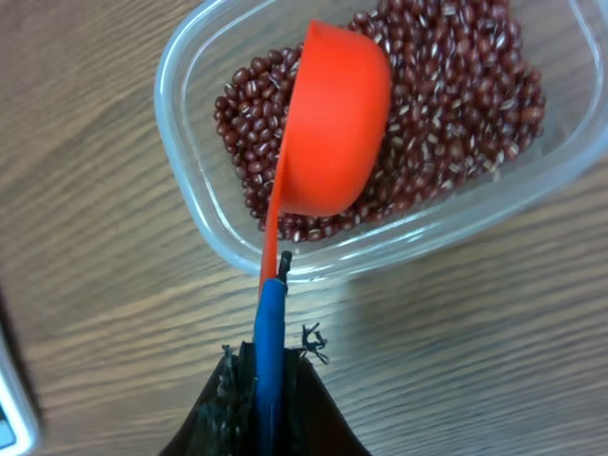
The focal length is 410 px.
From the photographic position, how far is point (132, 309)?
244mm

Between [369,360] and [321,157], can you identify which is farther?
[369,360]

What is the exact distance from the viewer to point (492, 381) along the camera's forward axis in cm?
20.8

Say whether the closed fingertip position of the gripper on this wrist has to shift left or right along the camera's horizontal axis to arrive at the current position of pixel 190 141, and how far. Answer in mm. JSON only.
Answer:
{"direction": "left", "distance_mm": 39}

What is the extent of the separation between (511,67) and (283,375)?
16.5 cm

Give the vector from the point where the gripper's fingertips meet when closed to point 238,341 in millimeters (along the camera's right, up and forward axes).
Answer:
(-31, -30, 137)

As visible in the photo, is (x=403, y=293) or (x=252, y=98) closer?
(x=252, y=98)

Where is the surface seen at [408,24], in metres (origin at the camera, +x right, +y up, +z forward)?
(0.047, 0.091, 0.186)

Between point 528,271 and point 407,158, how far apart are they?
83 millimetres

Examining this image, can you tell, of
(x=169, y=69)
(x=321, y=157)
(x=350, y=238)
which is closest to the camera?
(x=321, y=157)

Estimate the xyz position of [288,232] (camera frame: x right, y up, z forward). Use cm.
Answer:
(-0.7, -0.2, 18.8)

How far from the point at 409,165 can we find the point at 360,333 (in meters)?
0.09

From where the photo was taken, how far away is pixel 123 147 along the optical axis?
0.803 feet

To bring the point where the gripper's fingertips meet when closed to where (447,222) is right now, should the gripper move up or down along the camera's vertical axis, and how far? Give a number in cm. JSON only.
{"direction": "up", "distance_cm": 3.6}

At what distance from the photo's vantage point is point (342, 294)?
0.727 feet

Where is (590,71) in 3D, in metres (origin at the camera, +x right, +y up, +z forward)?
(0.134, 0.074, 0.200)

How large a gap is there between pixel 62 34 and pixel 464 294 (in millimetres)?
285

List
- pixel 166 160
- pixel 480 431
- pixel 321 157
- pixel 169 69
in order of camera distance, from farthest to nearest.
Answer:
pixel 166 160 > pixel 480 431 > pixel 169 69 > pixel 321 157

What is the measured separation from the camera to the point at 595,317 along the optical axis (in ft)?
0.66

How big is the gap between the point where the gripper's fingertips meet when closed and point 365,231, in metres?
0.10

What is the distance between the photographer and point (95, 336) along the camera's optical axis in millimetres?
249

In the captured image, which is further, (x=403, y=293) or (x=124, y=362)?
(x=124, y=362)

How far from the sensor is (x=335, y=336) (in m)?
0.22

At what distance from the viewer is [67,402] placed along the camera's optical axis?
0.25m

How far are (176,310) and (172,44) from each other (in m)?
0.15

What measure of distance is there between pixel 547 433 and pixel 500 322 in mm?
56

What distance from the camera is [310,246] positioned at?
190 millimetres
